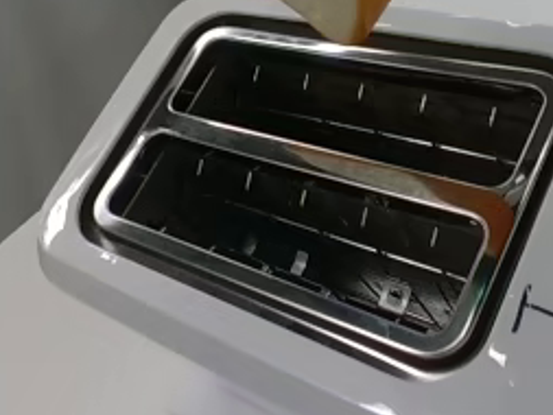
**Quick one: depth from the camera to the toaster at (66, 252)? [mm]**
246 millimeters.

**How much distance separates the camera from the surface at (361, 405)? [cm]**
18 centimeters.

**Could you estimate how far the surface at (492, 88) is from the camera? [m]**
0.21 meters.

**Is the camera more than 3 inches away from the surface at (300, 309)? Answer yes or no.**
Yes.

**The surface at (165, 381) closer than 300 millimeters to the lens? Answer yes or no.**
No.

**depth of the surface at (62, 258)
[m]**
0.25 meters.

